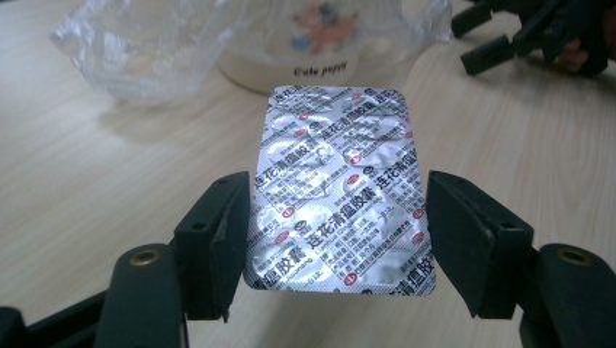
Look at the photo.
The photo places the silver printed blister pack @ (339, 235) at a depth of 9 centimetres.
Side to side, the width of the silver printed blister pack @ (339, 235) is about 5 centimetres.
